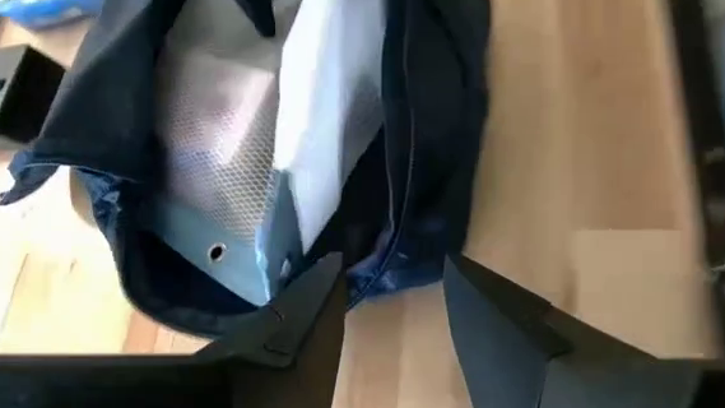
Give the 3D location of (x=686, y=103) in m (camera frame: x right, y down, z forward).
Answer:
(0.168, -0.052, 0.212)

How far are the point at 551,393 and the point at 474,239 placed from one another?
0.567 ft

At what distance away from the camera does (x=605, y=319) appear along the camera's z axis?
195 mm

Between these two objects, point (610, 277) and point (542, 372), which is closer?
point (542, 372)

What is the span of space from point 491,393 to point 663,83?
8.65 inches

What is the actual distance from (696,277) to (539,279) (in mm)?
67

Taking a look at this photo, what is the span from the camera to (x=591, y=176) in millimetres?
217

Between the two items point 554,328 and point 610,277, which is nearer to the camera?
point 554,328

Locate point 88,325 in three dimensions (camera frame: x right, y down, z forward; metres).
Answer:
(-0.208, 0.093, 0.310)

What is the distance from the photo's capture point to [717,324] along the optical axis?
0.584 feet

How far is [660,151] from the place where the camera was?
20.9 centimetres

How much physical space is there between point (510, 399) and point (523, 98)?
0.210 metres

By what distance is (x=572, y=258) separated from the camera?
209 millimetres

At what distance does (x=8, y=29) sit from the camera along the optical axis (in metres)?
0.513

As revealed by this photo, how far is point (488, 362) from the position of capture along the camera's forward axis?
0.079 meters

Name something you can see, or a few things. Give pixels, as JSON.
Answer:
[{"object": "white netted mesh pouch", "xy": [222, 157]}, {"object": "flat white sheet", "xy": [325, 107]}]

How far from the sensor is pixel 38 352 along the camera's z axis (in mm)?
328
